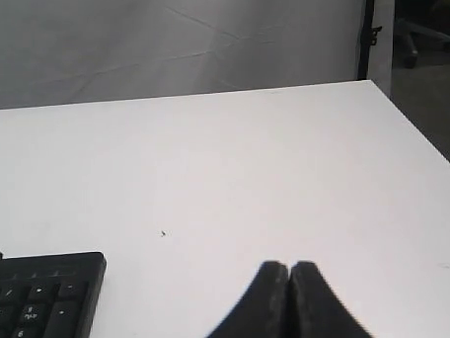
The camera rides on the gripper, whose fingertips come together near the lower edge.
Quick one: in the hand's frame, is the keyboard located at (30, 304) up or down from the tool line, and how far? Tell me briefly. Move the gripper 10.6 cm down.
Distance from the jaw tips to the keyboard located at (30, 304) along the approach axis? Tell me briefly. 16.6 cm.
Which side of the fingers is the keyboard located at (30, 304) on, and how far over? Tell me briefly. 15.9 cm to the left or so.
